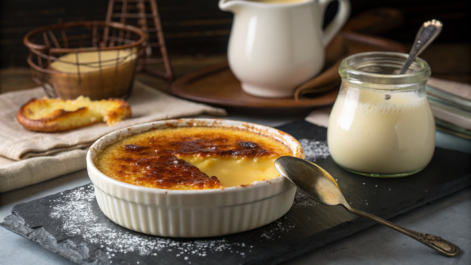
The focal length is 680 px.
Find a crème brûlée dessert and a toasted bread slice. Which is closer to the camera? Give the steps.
Crème brûlée dessert: pixel (192, 158), depth ≈ 43.3 cm
Toasted bread slice: pixel (70, 112), depth ≈ 53.7 cm
Depths: 43.3 < 53.7
Closer: crème brûlée dessert
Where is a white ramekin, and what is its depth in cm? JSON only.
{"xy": [194, 201], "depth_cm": 38.0}
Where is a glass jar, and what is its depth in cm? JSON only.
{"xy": [382, 117], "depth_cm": 45.3}
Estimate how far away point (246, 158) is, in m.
0.432
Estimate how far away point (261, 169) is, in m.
0.424
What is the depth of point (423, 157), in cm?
46.6
